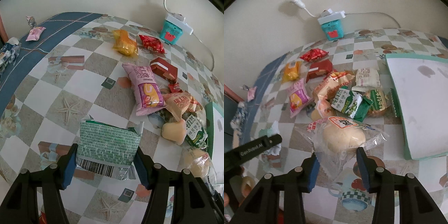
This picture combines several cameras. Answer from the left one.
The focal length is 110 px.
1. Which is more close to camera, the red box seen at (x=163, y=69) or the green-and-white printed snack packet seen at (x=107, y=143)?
The green-and-white printed snack packet.
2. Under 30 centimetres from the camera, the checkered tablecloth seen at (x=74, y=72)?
Yes.
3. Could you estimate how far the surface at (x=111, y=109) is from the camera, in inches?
6.9 inches.
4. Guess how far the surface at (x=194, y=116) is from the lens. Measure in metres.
0.162 metres.
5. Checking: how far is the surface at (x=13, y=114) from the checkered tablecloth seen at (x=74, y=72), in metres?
0.155 metres.
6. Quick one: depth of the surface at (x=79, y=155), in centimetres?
9.3 centimetres.
